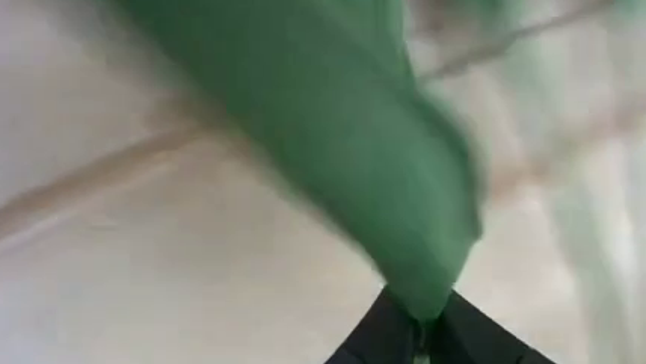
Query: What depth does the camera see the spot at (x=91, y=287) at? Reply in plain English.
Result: The distance from the camera to the spot at (x=91, y=287) is 5 in.
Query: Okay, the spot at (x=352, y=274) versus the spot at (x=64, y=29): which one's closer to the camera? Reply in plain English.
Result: Of the spot at (x=352, y=274) and the spot at (x=64, y=29), the shallower in depth is the spot at (x=64, y=29).
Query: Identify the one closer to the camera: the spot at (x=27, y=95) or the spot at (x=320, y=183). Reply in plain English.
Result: When the spot at (x=27, y=95) and the spot at (x=320, y=183) are compared by distance to the camera, the closer is the spot at (x=27, y=95).
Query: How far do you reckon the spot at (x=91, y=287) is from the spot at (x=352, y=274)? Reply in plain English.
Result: Straight-line distance, the spot at (x=91, y=287) to the spot at (x=352, y=274): 3 in.
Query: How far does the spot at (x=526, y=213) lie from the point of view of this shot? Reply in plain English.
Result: The distance between the lens and the spot at (x=526, y=213) is 7 in.
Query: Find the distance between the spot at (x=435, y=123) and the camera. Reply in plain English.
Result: The spot at (x=435, y=123) appears at a camera distance of 6 in.
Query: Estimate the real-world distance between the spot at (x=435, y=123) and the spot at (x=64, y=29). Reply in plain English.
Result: The 3D distance between the spot at (x=435, y=123) and the spot at (x=64, y=29) comes to 4 in.
